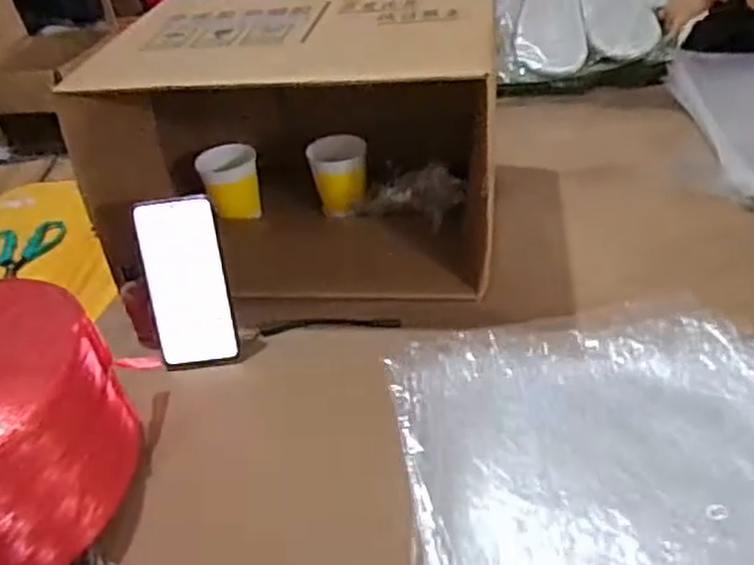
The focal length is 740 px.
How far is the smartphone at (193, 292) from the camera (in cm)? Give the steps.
Edge pixels: (170, 198), (203, 365)
Actual size across the line of sight ≈ 15.6 cm
Size in pixels = √((203 − 170)² + (365 − 198)²) = 170 px
Depth = focal length × actual size ÷ size in pixels = 740 × 15.6 ÷ 170 = 67.9 cm
